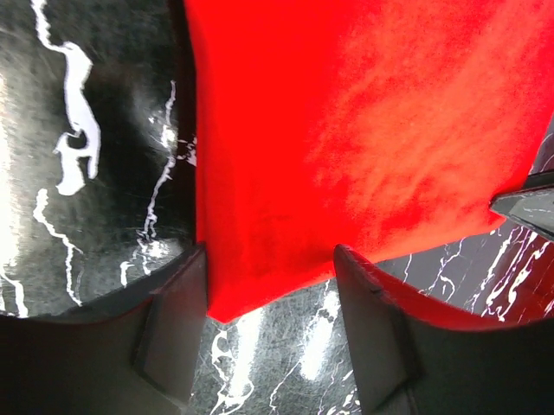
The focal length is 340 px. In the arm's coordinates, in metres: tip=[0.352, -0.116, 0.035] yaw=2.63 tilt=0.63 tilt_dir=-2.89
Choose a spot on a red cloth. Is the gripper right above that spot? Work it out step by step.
Red cloth: at (364, 124)
Going straight down, the gripper lands at: (274, 254)
Gap right in the picture ≈ 0.050 m
Gap up in the picture ≈ 0.051 m
Picture right, in the arm's axes = (cos(yaw), sin(yaw)) = (cos(2.63), sin(2.63)) = (-0.872, 0.490)
Picture up, in the arm's axes = (-sin(yaw), cos(yaw)) = (-0.490, -0.872)
Move = gap right × picture right + gap up × picture up = 0.050 × (-0.872, 0.490) + 0.051 × (-0.490, -0.872) = (-0.069, -0.020) m
Goal = tip + move = (0.352, -0.116) + (-0.069, -0.020) = (0.283, -0.136) m
Distance to move = √((-0.069)² + (-0.020)²) = 0.072 m
Lined up (within 0.02 m)? 0.072 ≥ 0.02, so no
